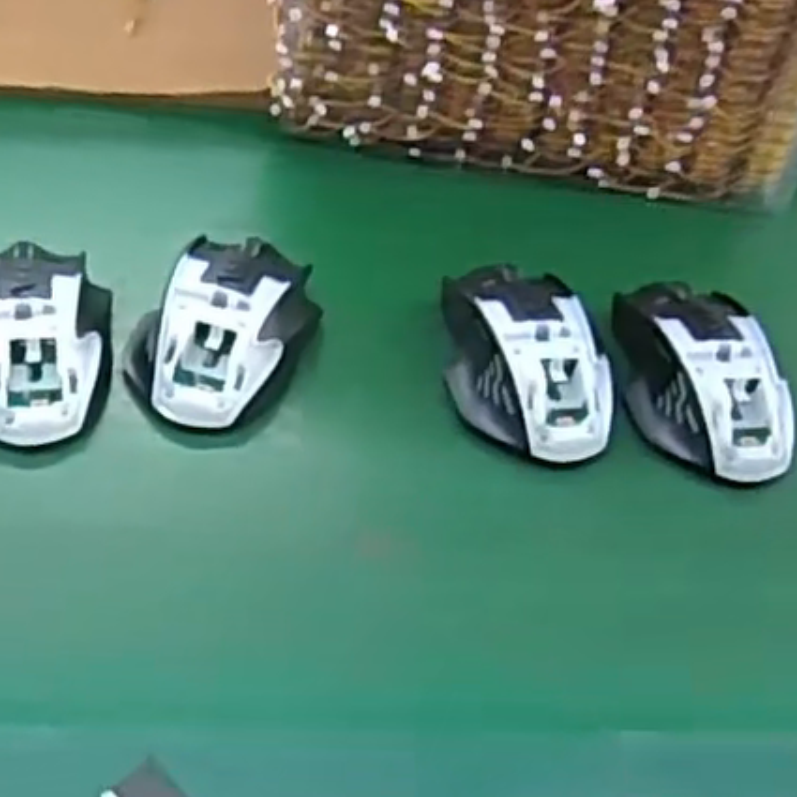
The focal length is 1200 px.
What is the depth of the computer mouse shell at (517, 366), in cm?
56.6
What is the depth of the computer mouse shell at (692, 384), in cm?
57.1
